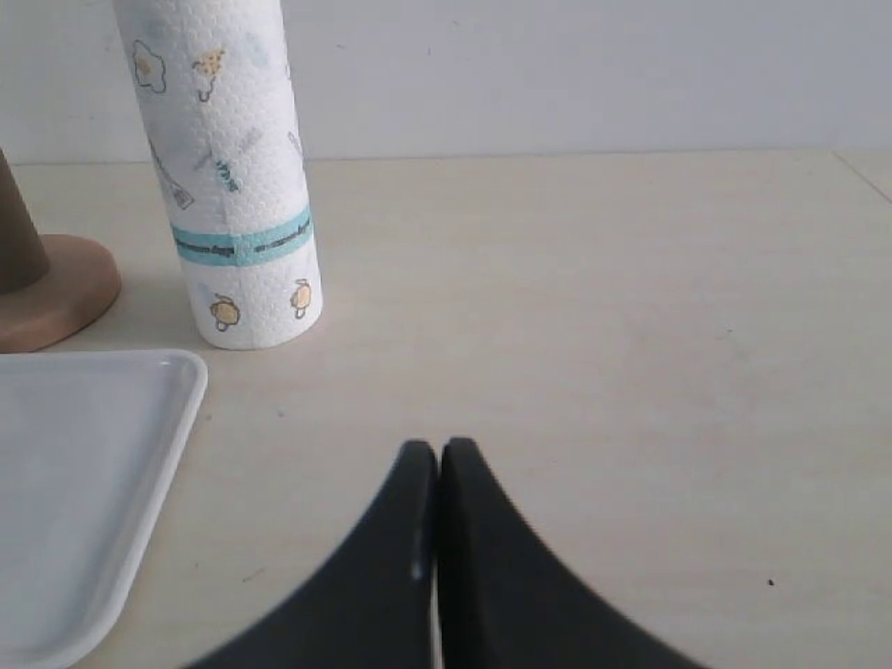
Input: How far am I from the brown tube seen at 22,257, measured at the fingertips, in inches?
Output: 17.4
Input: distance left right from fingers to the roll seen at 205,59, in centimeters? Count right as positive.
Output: -11.1
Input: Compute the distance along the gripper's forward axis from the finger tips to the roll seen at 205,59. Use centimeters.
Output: 25.4
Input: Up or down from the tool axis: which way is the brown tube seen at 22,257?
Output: down
